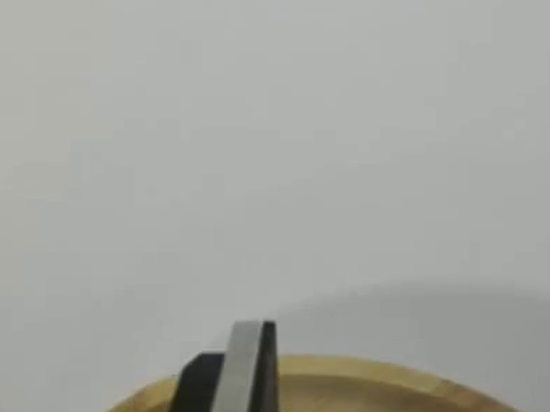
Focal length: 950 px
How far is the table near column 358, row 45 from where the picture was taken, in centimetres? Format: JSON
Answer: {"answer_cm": 30.4}
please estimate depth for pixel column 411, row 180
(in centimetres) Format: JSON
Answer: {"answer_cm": 31.3}
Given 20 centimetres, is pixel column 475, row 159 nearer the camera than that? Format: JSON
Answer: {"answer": false}
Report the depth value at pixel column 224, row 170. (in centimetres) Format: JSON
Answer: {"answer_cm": 31.8}
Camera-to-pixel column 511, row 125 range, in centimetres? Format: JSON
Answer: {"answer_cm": 30.6}
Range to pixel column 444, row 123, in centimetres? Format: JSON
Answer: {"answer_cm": 30.8}
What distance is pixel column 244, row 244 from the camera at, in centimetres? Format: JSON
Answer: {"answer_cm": 32.3}
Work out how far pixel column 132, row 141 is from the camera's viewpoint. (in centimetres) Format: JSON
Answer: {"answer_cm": 31.9}
